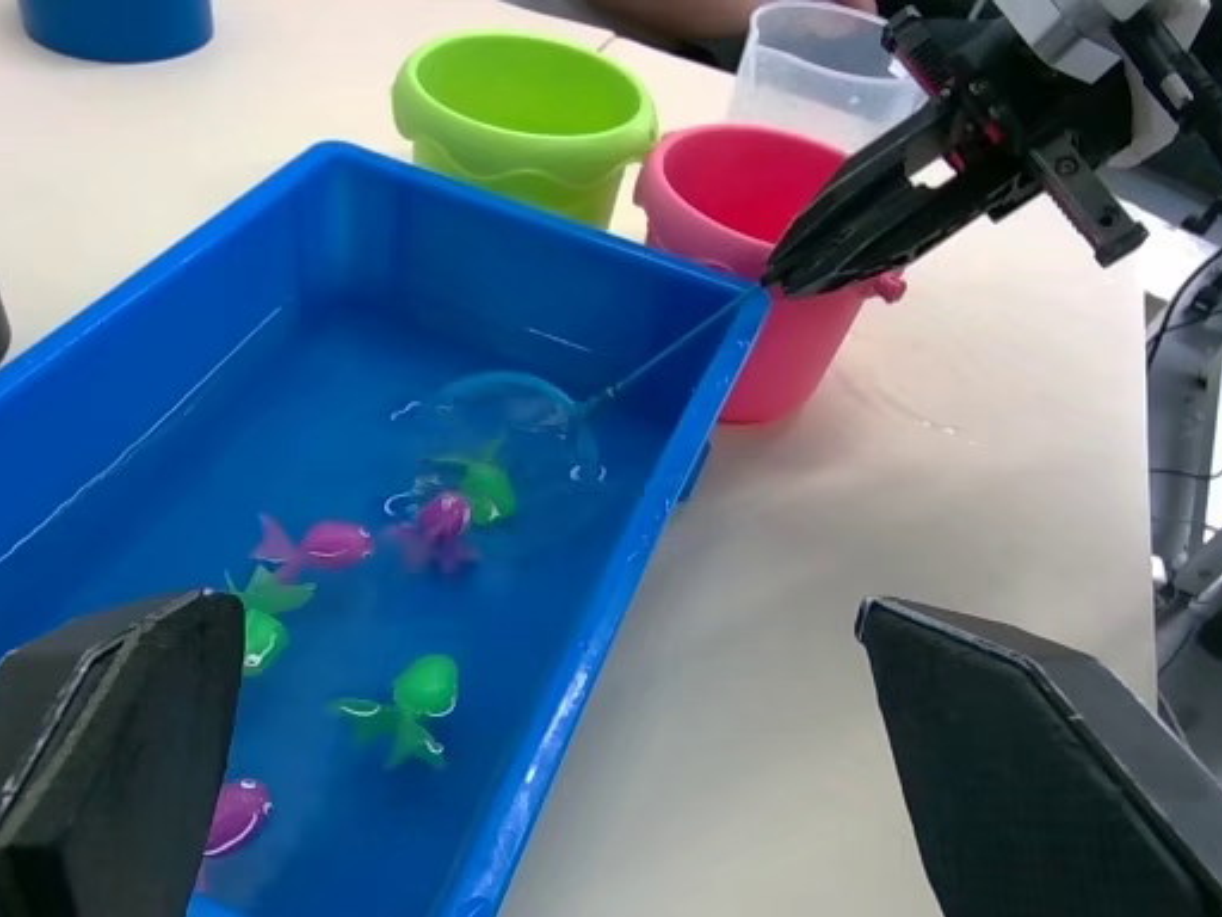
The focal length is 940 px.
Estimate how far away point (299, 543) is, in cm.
31.7
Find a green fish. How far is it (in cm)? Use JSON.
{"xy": [268, 595], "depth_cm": 29.9}
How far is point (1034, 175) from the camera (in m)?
0.29
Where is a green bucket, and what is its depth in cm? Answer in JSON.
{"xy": [547, 96], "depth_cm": 46.3}
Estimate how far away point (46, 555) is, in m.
0.29
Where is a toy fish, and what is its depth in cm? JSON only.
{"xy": [426, 691], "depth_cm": 27.5}
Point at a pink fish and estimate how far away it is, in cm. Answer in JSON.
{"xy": [335, 543], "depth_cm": 31.9}
